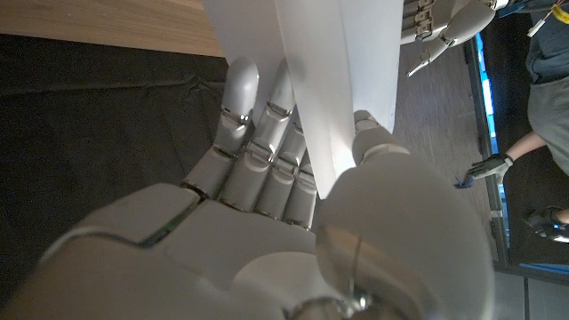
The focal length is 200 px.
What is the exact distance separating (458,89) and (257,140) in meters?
1.936

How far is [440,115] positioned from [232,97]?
180.2 centimetres

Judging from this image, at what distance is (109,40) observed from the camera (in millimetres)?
304

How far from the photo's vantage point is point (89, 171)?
0.430m

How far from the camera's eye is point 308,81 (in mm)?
97

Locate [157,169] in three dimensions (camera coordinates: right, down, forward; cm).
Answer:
(-33.2, 0.5, 50.5)

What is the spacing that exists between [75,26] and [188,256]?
0.399 m

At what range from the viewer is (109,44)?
31.0cm

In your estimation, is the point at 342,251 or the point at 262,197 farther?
the point at 262,197

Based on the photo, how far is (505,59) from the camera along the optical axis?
4.282 ft

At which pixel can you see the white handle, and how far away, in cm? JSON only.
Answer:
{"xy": [329, 81], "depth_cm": 9.5}

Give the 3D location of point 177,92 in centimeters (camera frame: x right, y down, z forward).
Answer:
(-27.0, -16.9, 48.2)

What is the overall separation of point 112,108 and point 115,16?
10.33 inches

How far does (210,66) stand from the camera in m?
0.465

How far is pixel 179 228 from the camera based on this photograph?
64mm

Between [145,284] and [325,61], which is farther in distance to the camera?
[325,61]

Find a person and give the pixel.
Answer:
(542, 89)

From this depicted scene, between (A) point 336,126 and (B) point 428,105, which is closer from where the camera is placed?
(A) point 336,126

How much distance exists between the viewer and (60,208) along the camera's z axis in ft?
1.291
